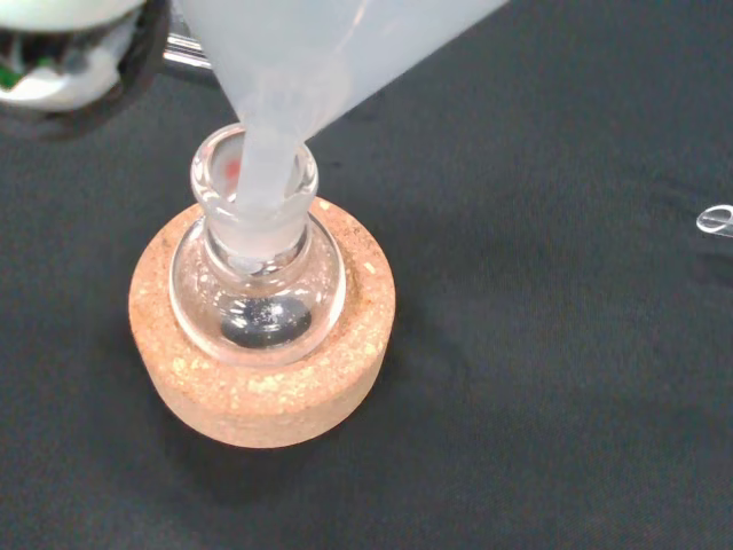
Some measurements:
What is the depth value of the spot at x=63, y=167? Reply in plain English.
The spot at x=63, y=167 is at a depth of 30.0cm.
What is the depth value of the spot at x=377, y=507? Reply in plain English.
The spot at x=377, y=507 is at a depth of 24.8cm.
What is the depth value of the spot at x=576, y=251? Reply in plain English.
The spot at x=576, y=251 is at a depth of 30.2cm.
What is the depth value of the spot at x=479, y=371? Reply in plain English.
The spot at x=479, y=371 is at a depth of 27.0cm.
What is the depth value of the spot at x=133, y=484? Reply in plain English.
The spot at x=133, y=484 is at a depth of 24.4cm.
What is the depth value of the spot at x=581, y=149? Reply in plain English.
The spot at x=581, y=149 is at a depth of 33.0cm.
